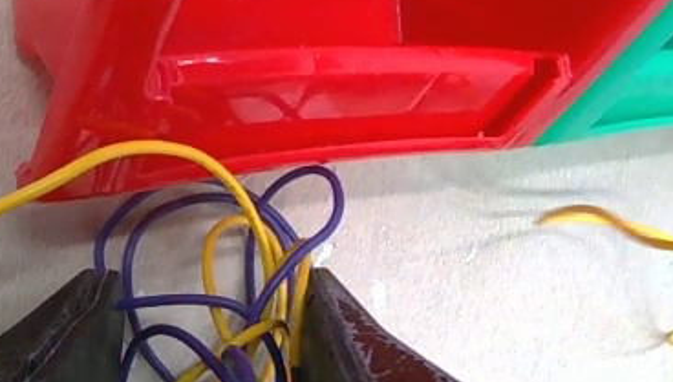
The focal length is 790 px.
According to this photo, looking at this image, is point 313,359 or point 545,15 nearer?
point 313,359

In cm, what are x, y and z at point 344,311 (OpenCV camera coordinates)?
(0.1, 1.8, 11.9)

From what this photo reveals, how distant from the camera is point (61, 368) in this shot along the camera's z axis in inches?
3.73

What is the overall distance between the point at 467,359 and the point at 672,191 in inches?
4.97

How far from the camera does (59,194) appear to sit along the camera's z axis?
0.113m

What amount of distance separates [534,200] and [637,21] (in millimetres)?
93

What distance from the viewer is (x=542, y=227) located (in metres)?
0.250

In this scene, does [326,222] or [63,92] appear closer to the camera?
[63,92]

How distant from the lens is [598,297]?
27.3 centimetres

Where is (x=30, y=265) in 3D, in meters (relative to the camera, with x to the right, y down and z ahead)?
(-0.057, 0.014, 0.141)

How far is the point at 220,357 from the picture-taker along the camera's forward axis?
154 millimetres

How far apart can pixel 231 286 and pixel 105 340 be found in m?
0.049

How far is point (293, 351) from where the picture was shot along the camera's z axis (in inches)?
5.86

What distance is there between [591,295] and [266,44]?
0.496 ft

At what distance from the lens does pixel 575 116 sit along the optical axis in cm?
18.8

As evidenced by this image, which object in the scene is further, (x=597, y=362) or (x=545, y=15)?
(x=597, y=362)

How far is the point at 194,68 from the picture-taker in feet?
0.366

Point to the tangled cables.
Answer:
(211,353)
